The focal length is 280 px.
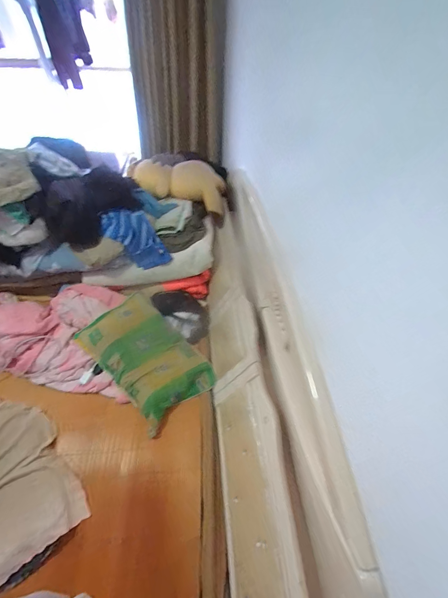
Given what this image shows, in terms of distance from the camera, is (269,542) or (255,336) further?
(255,336)

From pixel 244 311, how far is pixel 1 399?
1.122m

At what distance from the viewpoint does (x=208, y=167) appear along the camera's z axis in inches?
66.03

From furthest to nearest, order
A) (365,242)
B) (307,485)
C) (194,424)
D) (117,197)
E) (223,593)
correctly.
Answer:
1. (365,242)
2. (117,197)
3. (194,424)
4. (223,593)
5. (307,485)

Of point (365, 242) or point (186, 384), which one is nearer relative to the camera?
point (186, 384)

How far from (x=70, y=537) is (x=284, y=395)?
898 millimetres

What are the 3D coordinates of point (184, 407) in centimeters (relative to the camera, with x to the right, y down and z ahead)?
(-17.6, 48.2, 123.1)

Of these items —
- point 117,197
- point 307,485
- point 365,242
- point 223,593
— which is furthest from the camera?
point 365,242

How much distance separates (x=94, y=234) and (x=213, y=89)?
1.808 meters

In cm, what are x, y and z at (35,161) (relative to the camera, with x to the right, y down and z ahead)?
(-86.5, -62.9, 127.1)

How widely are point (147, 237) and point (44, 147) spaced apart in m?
0.678

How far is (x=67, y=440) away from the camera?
45.39 inches

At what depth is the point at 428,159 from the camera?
60.30 inches

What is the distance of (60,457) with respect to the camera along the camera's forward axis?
3.660 ft

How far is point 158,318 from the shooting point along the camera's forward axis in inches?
52.97

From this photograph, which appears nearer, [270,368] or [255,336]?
[270,368]

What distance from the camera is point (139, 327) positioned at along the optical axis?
4.348 feet

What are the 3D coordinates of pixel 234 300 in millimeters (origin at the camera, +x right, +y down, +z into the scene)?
(50, 8, 1346)

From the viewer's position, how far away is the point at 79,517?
0.970 m

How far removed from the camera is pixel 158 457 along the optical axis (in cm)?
114.5

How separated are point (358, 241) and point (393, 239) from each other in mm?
209

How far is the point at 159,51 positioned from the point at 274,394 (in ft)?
8.519

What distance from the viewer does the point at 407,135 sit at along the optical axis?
5.014ft
